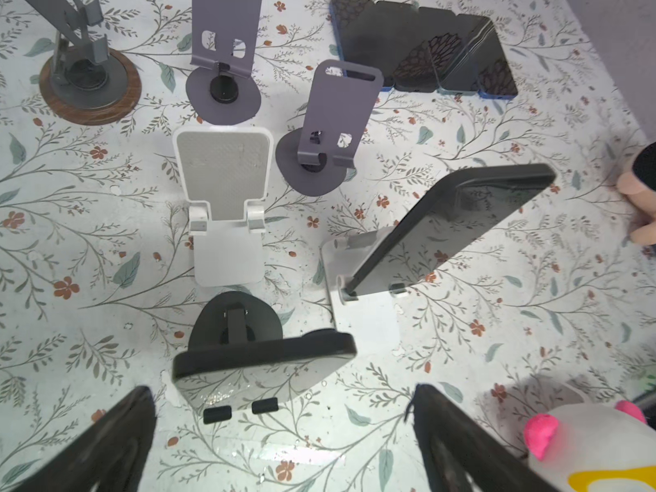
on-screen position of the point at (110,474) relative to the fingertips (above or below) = below
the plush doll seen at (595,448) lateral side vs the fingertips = right
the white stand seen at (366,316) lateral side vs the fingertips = right
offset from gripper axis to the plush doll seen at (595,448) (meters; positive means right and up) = 0.26, -0.16
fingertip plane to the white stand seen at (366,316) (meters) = 0.15
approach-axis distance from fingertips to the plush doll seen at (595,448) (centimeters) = 7
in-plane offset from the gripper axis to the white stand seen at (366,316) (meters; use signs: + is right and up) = 0.08, -0.10
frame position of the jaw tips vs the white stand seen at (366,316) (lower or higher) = lower
